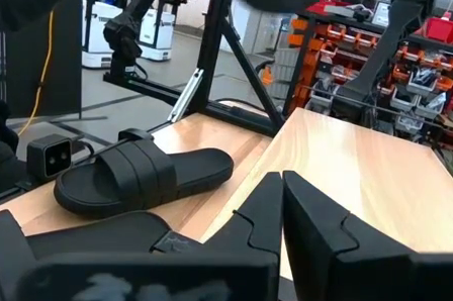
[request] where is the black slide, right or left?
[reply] left
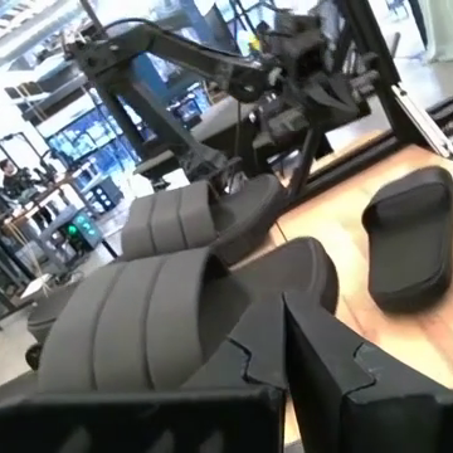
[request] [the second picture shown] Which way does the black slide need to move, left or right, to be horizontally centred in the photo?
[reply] left
